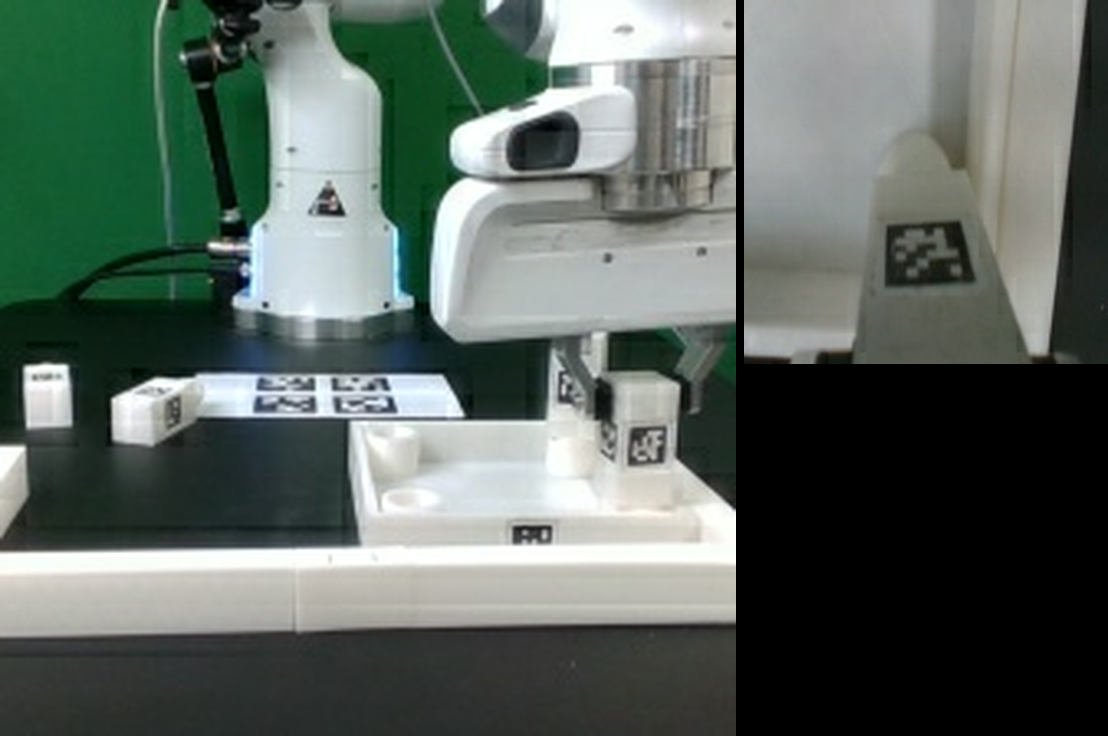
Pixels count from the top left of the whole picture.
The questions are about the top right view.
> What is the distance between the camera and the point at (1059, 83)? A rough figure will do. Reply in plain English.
The camera is 118 millimetres from the point at (1059, 83).
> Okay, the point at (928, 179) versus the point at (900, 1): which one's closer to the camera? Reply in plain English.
That would be the point at (928, 179).
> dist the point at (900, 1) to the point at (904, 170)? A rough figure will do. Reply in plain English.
I'd say 35 millimetres.
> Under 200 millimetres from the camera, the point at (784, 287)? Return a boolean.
true
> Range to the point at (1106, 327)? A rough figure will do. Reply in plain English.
It's about 171 millimetres away.
